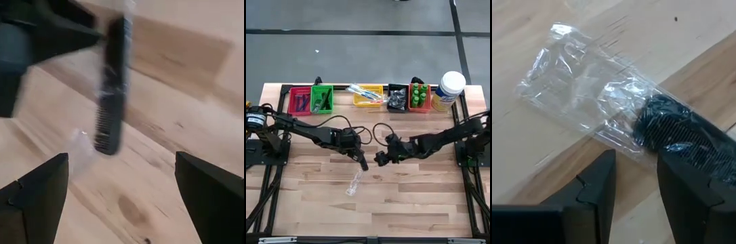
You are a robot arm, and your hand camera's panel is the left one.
* **fingers to the comb at (108, 101) forward along the gripper's pointing direction (centimeters):** 10.9
* **the comb at (108, 101) lateral position vs fingertips (centimeters):** 0.6 left
